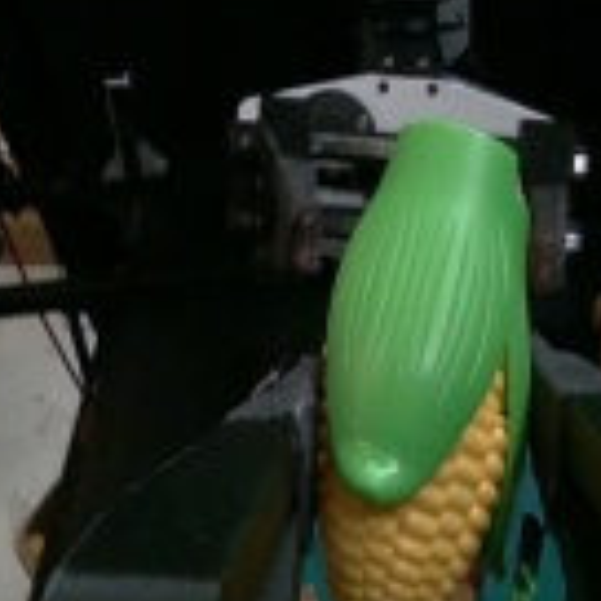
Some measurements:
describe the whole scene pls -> A plastic-looking ear of corn, green husk end up, is between two dark gripper fingers in the foreground. Behind it is a pale and black mechanical assembly against a very dark background. A light patch of surface shows at the left edge, and there's some teal below the corn.
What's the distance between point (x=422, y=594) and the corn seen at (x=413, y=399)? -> Approximately 26 mm.
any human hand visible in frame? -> no, none visible
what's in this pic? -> A toy ear of corn with a green husk and yellow kernels sits between two dark gripper fingers.
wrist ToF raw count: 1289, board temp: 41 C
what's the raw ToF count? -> The raw ToF count is 1289.
